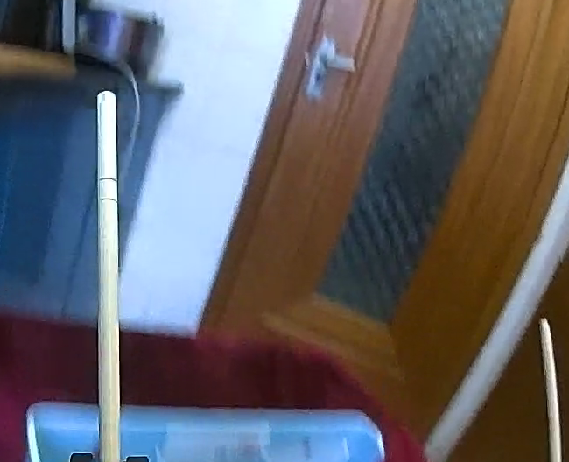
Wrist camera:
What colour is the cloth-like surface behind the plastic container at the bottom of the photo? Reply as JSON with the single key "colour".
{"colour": "dark red"}
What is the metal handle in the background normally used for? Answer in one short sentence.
It is used to open and close the door.
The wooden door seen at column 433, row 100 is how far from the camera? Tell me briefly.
Depth: 146 cm.
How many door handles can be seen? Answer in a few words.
Just one door handle.
